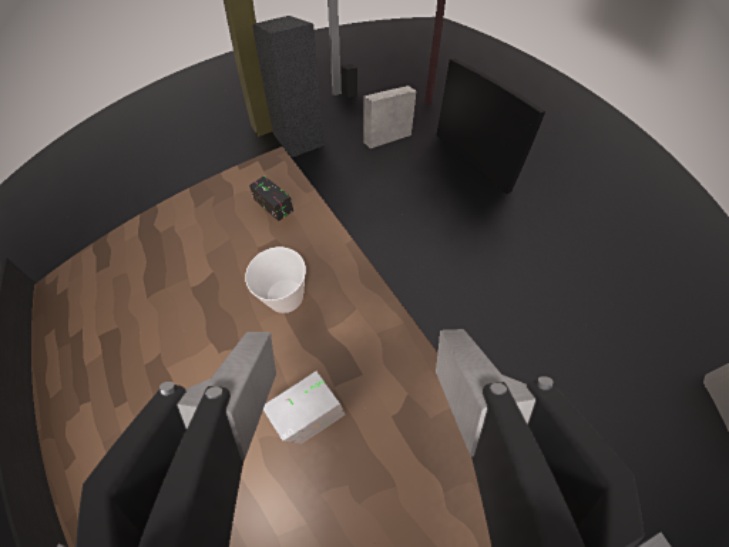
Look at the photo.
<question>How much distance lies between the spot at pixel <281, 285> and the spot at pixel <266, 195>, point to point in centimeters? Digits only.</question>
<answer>19.6</answer>
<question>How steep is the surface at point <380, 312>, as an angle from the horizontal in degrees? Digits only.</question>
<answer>0</answer>
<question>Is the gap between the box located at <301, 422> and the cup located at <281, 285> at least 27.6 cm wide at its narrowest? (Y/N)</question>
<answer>N</answer>
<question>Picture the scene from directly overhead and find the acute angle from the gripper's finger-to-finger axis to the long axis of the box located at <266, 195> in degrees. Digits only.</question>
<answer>46</answer>
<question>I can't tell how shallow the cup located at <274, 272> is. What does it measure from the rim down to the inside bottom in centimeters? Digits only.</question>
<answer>7.6</answer>
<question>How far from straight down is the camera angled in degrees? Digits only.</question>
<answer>32</answer>
